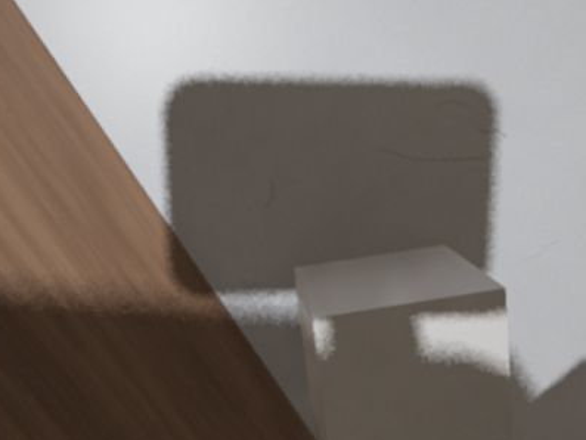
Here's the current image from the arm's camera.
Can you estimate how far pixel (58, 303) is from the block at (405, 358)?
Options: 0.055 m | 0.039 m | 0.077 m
0.077 m
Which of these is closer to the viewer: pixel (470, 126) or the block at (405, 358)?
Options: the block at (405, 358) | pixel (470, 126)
the block at (405, 358)
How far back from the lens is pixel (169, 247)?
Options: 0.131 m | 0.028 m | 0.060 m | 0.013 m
0.131 m
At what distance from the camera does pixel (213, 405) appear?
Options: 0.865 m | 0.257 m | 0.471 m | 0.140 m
0.140 m
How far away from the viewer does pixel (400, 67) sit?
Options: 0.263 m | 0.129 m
0.129 m
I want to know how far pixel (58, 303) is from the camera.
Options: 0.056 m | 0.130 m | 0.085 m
0.130 m
